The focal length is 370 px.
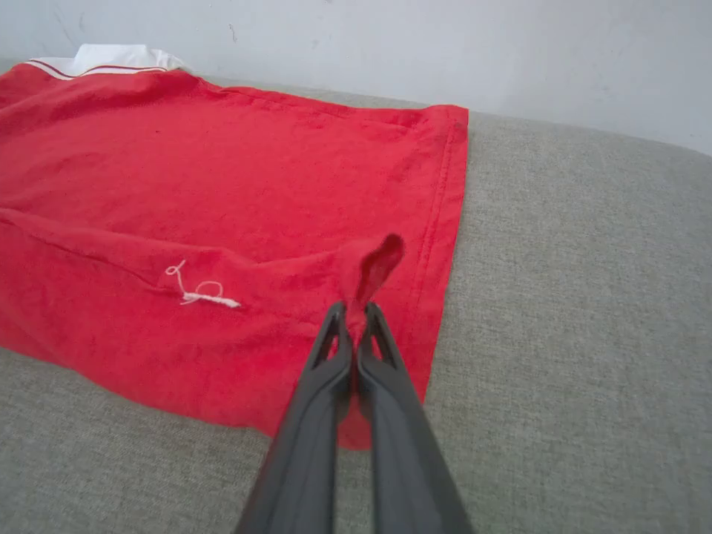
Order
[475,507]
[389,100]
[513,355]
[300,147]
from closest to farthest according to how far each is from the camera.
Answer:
[475,507], [513,355], [300,147], [389,100]

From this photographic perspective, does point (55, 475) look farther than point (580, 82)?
No

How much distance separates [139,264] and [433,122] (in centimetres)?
22.4

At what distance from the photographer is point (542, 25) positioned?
0.376 m

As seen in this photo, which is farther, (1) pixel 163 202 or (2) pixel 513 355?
(1) pixel 163 202

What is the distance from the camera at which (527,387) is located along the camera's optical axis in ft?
0.532

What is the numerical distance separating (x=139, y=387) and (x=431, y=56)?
44.3cm

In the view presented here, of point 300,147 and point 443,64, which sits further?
point 443,64

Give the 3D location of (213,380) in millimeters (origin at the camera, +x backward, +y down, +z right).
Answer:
(-151, 47, -59)

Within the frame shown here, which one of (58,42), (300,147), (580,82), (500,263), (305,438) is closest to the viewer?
(305,438)

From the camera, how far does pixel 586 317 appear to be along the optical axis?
18.7cm

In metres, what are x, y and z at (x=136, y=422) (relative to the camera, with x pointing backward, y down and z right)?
(-0.147, 0.063, -0.089)

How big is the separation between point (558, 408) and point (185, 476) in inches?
6.10

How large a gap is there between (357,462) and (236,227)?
0.453 ft

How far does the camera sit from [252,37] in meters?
0.456

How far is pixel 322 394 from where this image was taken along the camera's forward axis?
0.235 ft

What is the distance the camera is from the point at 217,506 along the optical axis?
13.3 centimetres

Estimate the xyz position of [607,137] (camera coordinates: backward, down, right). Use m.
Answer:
(-0.336, -0.120, 0.234)

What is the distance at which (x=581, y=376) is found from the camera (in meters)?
0.167

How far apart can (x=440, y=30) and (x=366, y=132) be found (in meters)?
0.217

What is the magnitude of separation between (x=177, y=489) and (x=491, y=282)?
0.169m

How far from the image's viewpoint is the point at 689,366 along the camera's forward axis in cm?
17.4

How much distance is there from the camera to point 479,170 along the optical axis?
0.267 m
